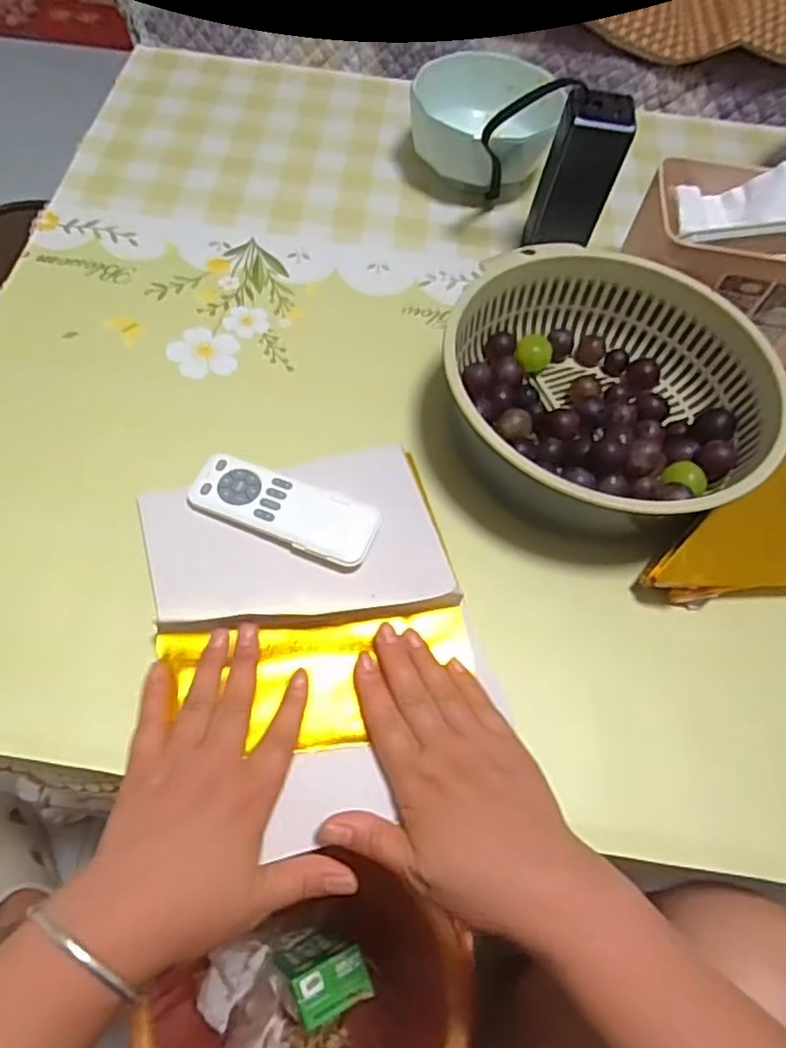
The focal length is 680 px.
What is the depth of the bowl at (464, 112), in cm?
65.6
